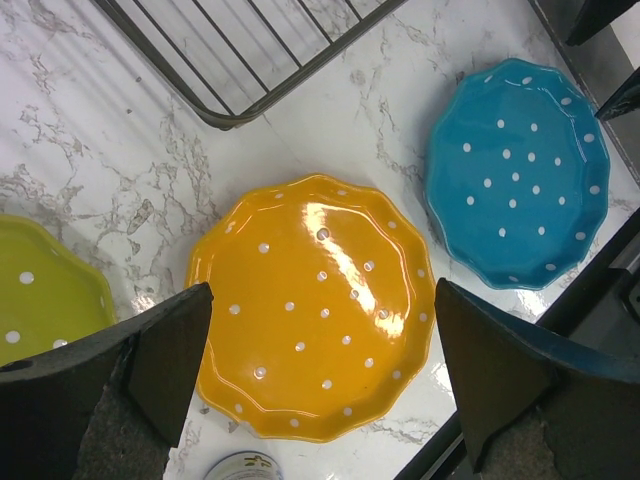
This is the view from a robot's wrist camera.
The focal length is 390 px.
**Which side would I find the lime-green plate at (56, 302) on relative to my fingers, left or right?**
left

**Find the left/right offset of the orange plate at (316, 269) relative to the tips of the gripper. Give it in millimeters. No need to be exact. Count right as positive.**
-5

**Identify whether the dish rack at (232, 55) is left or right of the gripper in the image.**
left

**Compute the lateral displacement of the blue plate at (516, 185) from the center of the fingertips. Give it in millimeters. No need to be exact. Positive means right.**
173

